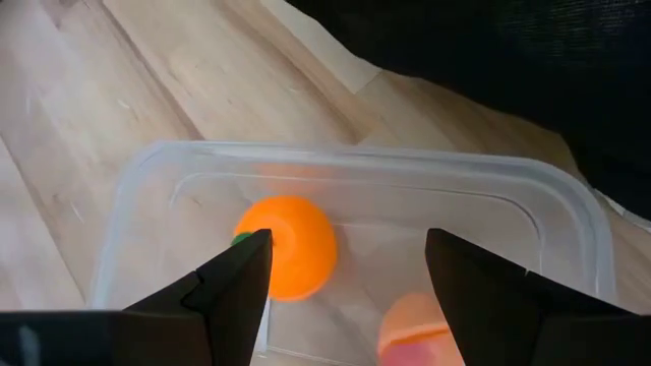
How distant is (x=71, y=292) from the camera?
234 millimetres

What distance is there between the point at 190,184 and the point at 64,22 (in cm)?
20.2

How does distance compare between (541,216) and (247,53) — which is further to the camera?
(247,53)

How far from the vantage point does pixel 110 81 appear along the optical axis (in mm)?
260

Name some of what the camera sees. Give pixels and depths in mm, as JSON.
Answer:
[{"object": "orange ball", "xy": [288, 245], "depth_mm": 156}]

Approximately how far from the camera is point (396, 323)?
18.1cm

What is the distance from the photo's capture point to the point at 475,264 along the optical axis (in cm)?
7.9

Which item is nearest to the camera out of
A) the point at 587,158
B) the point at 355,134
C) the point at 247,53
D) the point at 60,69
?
the point at 587,158

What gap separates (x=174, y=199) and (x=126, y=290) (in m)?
0.070

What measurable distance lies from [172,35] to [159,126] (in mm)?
75

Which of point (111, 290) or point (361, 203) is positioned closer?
point (361, 203)

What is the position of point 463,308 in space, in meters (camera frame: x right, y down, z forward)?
(0.036, 0.032, 0.085)

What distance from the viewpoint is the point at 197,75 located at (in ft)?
0.796

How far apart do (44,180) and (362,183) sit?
251mm

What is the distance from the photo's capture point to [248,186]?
216 millimetres

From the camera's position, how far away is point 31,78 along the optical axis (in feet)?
0.921

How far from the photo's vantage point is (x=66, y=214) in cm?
24.7

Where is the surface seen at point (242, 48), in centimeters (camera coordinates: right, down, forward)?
(-5.9, -9.9, 23.8)
